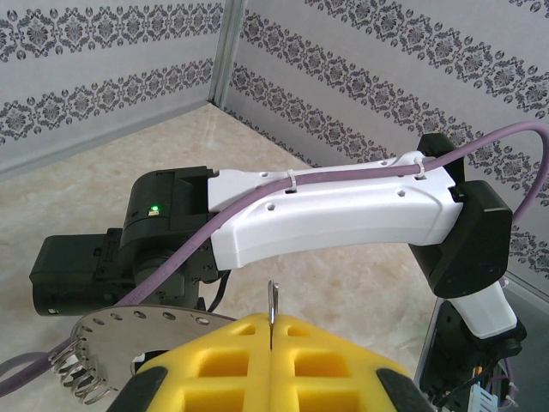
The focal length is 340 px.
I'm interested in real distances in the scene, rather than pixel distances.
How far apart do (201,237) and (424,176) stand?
169 mm

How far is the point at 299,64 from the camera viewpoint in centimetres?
81.4

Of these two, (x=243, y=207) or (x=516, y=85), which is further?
(x=516, y=85)

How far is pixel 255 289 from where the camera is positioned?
0.54 m

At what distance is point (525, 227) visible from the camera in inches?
27.73

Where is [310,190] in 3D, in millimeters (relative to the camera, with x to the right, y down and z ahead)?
(29, -13, 239)

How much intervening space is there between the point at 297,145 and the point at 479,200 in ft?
2.33

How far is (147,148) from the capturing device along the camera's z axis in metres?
0.72

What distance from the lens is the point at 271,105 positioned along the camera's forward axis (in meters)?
0.91

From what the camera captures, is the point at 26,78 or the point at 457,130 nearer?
the point at 26,78

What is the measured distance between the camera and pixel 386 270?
2.161 feet

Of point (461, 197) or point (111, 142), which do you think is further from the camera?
point (111, 142)

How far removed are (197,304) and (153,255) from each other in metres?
0.09

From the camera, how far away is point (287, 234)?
9.52 inches

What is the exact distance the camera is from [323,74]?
0.79 m

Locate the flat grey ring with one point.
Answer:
(129,330)

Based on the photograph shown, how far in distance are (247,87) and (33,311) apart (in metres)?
0.72

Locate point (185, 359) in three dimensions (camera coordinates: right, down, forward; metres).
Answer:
(-0.017, 0.030, 0.068)
